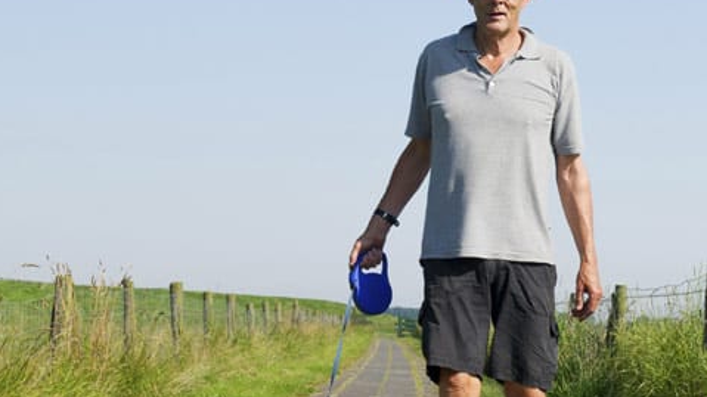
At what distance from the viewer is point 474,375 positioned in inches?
194

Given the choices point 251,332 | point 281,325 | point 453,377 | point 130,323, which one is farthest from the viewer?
point 281,325

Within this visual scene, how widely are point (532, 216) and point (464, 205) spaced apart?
29 cm

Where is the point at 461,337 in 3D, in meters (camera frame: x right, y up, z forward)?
(0.43, -0.56, 4.93)

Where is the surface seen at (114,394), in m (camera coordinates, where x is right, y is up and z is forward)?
(-2.00, -1.64, 10.18)

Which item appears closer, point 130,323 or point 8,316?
point 8,316

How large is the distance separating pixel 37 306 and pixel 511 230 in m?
6.57

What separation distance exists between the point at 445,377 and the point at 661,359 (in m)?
4.26

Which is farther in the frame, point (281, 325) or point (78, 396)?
point (281, 325)

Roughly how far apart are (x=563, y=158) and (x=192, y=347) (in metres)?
11.8

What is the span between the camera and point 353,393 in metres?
16.6

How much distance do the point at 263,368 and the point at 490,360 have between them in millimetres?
14396

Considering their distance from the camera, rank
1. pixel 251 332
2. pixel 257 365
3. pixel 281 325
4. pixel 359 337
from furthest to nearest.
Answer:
pixel 359 337, pixel 281 325, pixel 251 332, pixel 257 365

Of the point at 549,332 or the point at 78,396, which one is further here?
the point at 78,396

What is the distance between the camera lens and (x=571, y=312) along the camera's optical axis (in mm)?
5544

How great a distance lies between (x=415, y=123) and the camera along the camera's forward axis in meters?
5.41

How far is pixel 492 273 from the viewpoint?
16.5ft

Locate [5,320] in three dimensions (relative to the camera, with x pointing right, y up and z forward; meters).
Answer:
(-2.61, -0.92, 9.15)

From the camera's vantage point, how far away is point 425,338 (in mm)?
4955

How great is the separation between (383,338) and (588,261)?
61.1m

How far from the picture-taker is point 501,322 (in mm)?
5051

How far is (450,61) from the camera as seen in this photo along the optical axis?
521 centimetres

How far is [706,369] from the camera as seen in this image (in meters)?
7.62
